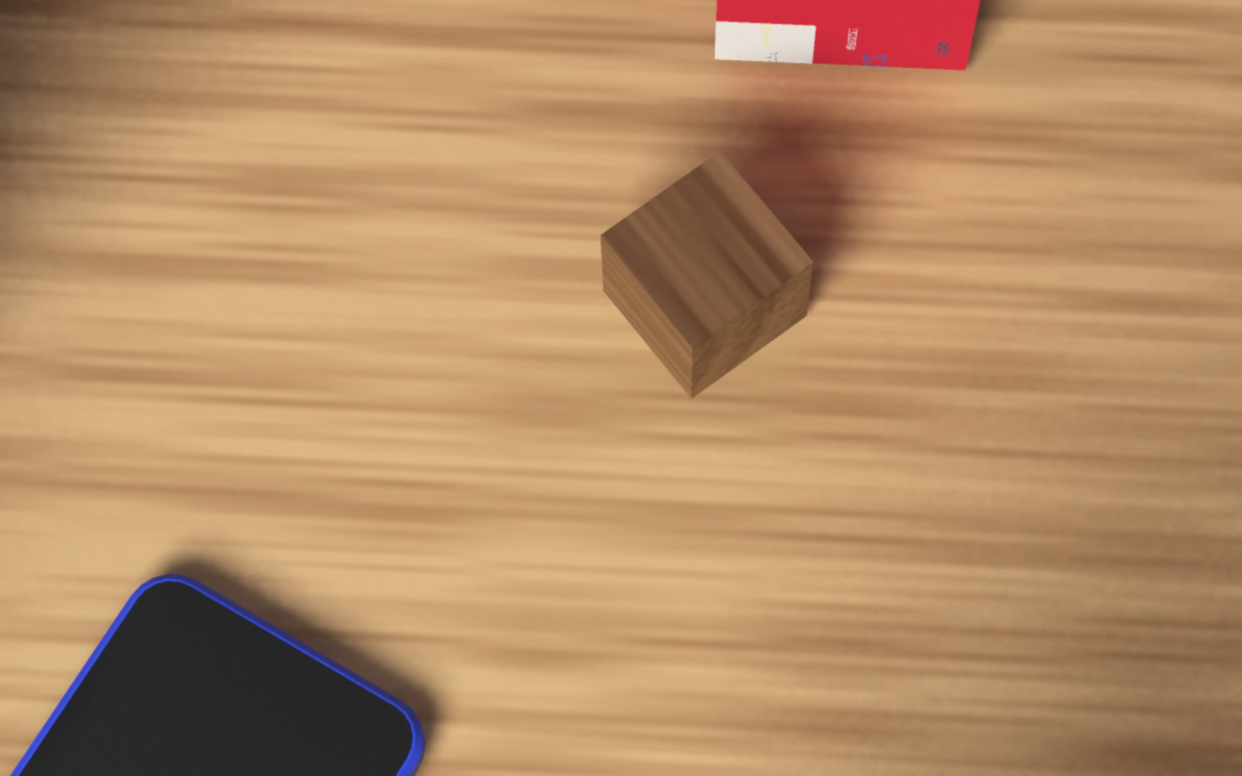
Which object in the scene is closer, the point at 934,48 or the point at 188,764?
the point at 188,764

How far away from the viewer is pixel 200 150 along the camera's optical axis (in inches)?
27.65

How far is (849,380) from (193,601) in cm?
14.6

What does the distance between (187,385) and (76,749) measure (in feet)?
0.274

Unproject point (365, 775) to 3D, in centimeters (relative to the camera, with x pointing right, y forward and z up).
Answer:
(-5.1, 64.6, -7.8)

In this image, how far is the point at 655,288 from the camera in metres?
0.656

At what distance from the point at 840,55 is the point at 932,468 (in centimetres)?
9.5

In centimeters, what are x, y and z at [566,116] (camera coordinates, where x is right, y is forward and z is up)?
(-1.2, 70.4, 5.9)

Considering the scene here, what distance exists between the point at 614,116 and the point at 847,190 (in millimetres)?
54

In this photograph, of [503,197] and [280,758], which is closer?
[280,758]

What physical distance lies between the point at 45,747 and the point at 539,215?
0.155 meters

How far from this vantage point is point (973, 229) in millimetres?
694

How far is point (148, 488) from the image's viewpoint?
0.676 m

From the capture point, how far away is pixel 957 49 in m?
0.696

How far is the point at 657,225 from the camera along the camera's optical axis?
66.1 cm

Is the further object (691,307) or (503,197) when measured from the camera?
(503,197)

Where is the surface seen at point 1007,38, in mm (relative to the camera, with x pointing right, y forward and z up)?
(85, 709, 77)

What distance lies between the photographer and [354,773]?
25.45 inches

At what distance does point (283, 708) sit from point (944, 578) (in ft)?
0.456

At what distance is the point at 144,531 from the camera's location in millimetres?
673

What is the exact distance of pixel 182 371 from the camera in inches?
26.97
